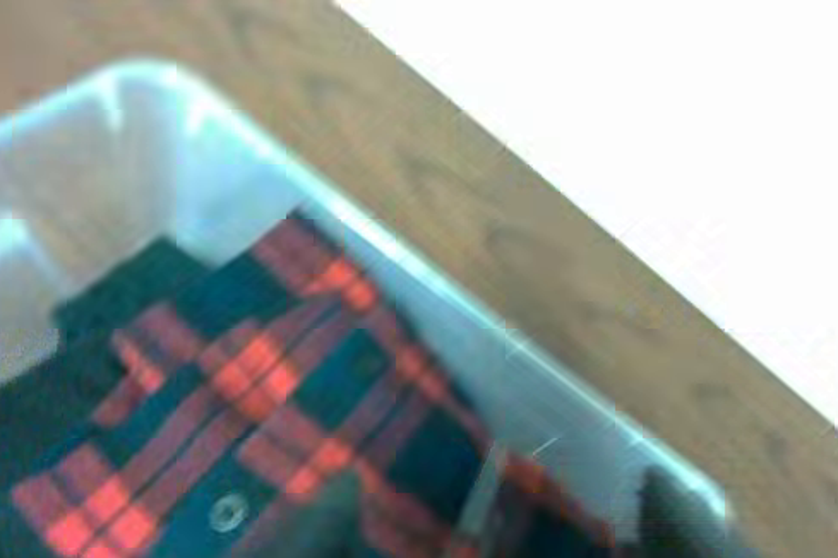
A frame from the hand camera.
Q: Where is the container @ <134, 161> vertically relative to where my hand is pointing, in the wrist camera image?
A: 2.0 cm up.
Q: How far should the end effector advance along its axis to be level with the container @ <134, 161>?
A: 22.1 cm.
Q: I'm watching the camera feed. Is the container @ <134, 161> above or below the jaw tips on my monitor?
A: Above.
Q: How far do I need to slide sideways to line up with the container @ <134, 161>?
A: 19.4 cm to the left.
